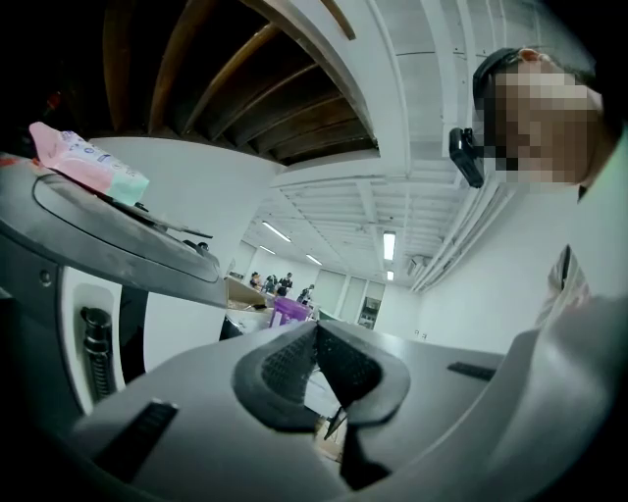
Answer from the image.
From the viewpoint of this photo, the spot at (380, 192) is 1.9 metres away.
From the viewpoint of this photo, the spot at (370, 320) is 4.3 metres away.
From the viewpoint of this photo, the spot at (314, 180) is 1.8 metres away.
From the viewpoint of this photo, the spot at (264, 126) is 0.9 metres away.
